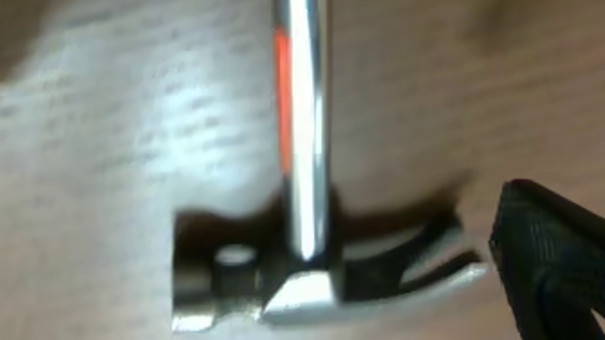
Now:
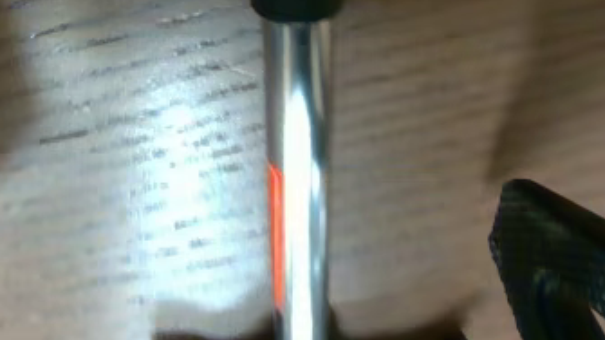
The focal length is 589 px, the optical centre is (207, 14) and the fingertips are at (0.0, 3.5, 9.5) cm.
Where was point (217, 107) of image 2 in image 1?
out of view
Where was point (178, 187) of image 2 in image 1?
[195, 67]
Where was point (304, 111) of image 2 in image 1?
out of view
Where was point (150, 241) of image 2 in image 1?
[170, 120]
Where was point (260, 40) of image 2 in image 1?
out of view
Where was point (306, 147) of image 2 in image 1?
[309, 21]
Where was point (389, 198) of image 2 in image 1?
[385, 79]
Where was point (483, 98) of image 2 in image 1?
out of view
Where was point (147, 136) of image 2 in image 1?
[166, 18]
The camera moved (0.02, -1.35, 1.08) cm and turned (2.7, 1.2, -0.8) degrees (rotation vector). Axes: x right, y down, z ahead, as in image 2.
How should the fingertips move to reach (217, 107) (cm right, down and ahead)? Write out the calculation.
In image 1: out of view, so can't triangulate
Estimated depth ≈ 8.9 cm
Right of the camera = (x − centre x) × depth / focal length = (217 − 207) × 8.9 / 589 = 0.2 cm
Down from the camera = (y − centre y) × depth / focal length = (107 − 14) × 8.9 / 589 = 1.4 cm
From the fingertips = (right, down, depth) − fingertips = (0.2, 1.4, 8.9) − (0.0, 3.5, 9.5) = (0.2, -2.1, -0.6) cm
Between the fingers? no
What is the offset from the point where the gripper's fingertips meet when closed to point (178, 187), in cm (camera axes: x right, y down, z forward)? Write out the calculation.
In image 1: (195, 67)
Lens distortion: small
With the camera's turn undone = (195, 67) rotated by (-2.7, -1.2, 0.8) degrees = (182, 95)
Disparity in y = 95 − 187 = -92 px
Pixels from centre = 95 − 14 = 81 px
Depth = (focal length × move down − pixels from centre × move ahead) / disparity = (589 × (-1.35) − 81 × 1.08) / (-92) = (-795.15 − 87.48) / (-92) = -882.63 / (-92) = 9.6 cm
Right of the camera = (x − centre x) × depth / focal length = (178 − 207) × 9.6 / 589 = -0.5 cm
Down from the camera = (y − centre y) × depth / focal length = (187 − 14) × 9.6 / 589 = 2.8 cm
From the fingertips = (right, down, depth) − fingertips = (-0.5, 2.8, 9.6) − (0.0, 3.5, 9.5) = (-0.5, -0.7, 0.1) cm
Between the fingers? yes
